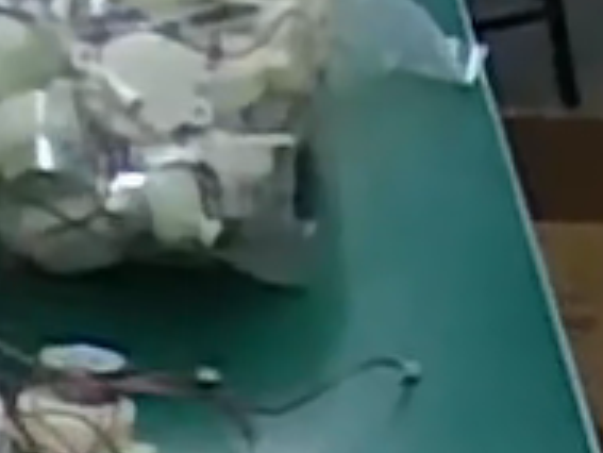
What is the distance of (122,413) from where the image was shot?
1.766ft

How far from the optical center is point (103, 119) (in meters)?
0.590

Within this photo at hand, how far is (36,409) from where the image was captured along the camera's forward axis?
20.86 inches

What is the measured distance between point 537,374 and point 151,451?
129 millimetres

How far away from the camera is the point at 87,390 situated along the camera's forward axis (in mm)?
533

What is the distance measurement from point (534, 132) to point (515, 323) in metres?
0.920

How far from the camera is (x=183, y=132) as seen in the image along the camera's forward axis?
594 millimetres

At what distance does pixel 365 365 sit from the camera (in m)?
0.578

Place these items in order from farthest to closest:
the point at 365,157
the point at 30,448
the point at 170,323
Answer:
the point at 365,157
the point at 170,323
the point at 30,448

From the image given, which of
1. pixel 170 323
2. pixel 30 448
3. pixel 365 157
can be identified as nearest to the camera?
pixel 30 448

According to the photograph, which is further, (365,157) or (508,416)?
(365,157)

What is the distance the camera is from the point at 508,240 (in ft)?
2.224

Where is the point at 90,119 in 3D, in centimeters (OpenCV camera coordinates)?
(-6.3, -3.2, 58.9)

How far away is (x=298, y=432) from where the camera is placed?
1.817 ft

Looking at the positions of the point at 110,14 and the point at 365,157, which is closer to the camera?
the point at 110,14

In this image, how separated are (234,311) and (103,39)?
9.1 cm

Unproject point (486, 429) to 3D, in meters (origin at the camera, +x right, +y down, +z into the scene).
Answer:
(0.053, 0.058, 0.569)

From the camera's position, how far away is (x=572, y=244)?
4.913 ft

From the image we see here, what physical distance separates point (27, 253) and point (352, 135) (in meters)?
0.147

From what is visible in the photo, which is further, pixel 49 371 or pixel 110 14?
pixel 110 14

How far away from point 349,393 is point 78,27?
0.446 feet

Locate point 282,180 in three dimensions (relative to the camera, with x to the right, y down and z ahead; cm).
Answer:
(-0.6, -1.4, 62.0)

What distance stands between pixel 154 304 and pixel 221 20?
0.092 metres
